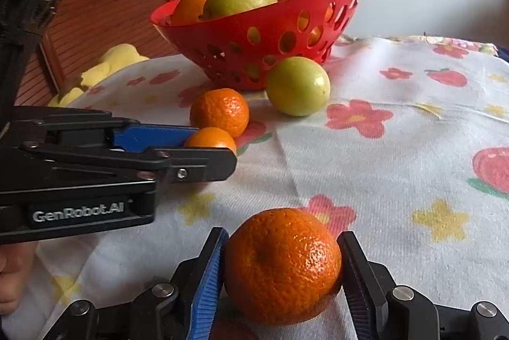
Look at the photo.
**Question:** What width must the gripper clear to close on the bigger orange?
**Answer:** 4.2 cm

